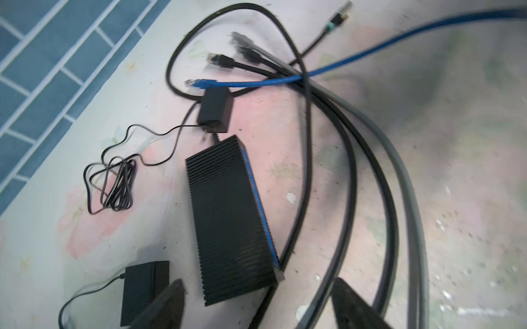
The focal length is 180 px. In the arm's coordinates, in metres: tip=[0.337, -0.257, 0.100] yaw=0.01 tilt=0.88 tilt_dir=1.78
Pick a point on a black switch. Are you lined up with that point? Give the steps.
Black switch: at (227, 216)
Going straight down, the gripper lands at: (271, 277)
Error right in the picture ≈ -0.040 m
Error up in the picture ≈ 0.047 m
Picture right, in the arm's axes = (cos(yaw), sin(yaw)) = (cos(0.01), sin(0.01)) = (1.000, 0.010)
Picture up, in the arm's axes = (-sin(yaw), cos(yaw)) = (-0.010, 1.000)
Move = error right × picture right + error up × picture up = -0.040 × (1.000, 0.010) + 0.047 × (-0.010, 1.000) = (-0.040, 0.047) m
Target = tip + move = (0.337, -0.257) + (-0.040, 0.047) = (0.297, -0.210) m
Distance to move = √((-0.040)² + 0.047²) = 0.062 m
Lined up (within 0.02 m)? 0.062 ≥ 0.02, so no
